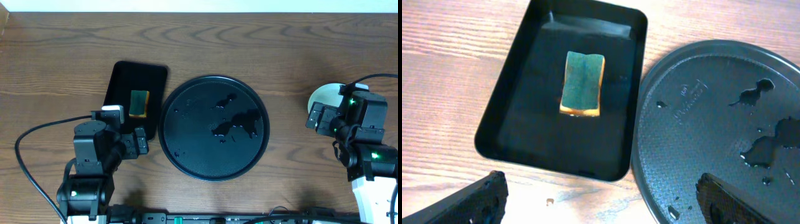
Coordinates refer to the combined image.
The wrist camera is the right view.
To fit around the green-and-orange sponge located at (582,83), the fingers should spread 5cm.
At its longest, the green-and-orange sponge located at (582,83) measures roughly 9cm.
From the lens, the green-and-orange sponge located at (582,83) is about 29cm away.
